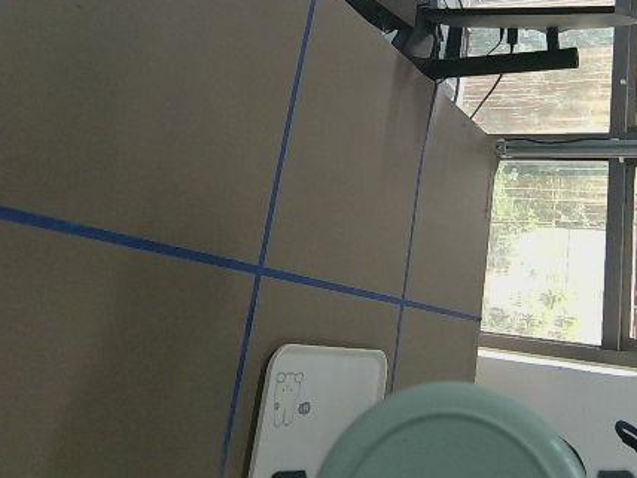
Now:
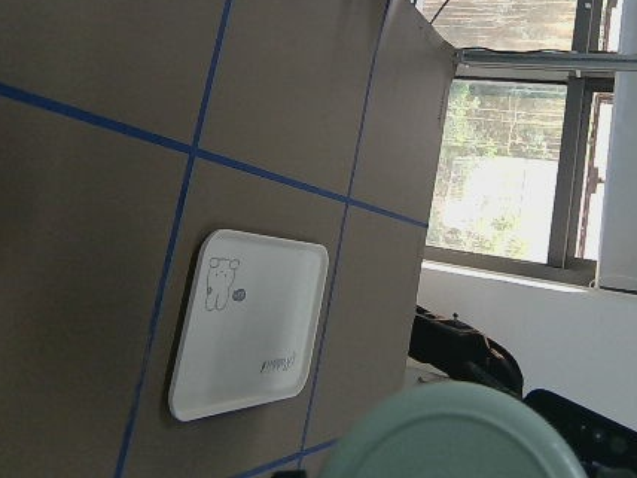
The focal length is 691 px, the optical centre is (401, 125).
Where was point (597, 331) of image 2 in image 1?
out of view
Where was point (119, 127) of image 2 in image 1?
[194, 256]
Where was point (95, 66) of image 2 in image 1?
[173, 201]
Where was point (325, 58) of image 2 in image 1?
[376, 167]
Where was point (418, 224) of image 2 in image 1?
[472, 318]
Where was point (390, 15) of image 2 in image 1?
[434, 117]
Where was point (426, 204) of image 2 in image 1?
[478, 298]
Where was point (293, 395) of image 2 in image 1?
out of view
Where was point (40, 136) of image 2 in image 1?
[126, 273]
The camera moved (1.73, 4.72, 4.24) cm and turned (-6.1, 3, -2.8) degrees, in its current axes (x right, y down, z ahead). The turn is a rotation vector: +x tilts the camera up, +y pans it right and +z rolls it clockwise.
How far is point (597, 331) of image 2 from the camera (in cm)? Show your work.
Same point in image 1: out of view, so can't triangulate
Estimated depth ≈ 235.4 cm
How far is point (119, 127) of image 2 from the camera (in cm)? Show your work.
Same point in image 1: (194, 256)
Lens distortion: small
With the camera's turn undone = (194, 256) rotated by (6.1, -3, 2.8) degrees = (153, 172)
Shift in y = 172 - 127 = 45 px
Pixels from centre = 172 - 125 = 47 px
Depth = (focal length * move down - pixels from centre * move ahead) / shift = (691 * 4.72 - 47 * 4.24) / 45 = (3261.52 - 199.28) / 45 = 3062.24 / 45 = 68.0 cm
